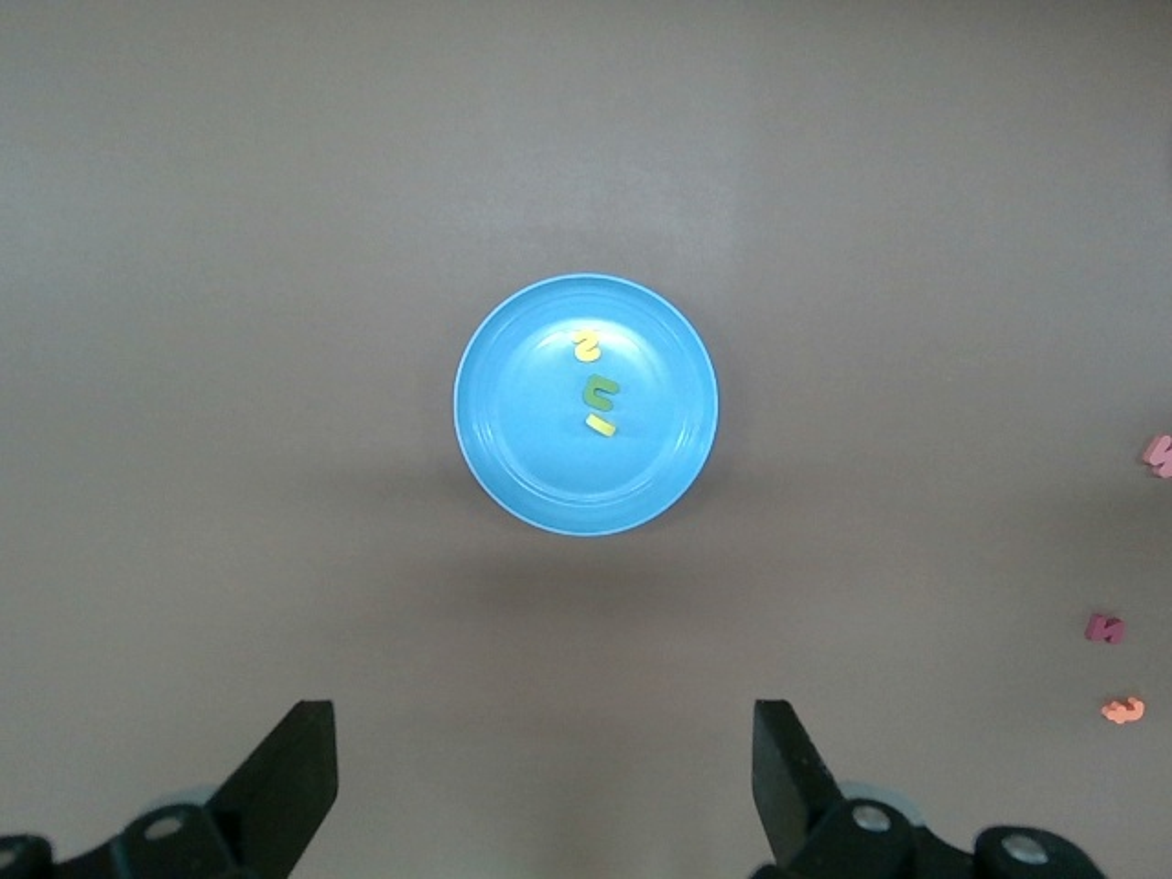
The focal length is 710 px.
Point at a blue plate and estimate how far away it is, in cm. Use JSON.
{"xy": [583, 379], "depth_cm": 54.3}
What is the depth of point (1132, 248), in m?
0.538
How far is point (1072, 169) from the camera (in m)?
0.528
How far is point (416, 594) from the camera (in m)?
0.580
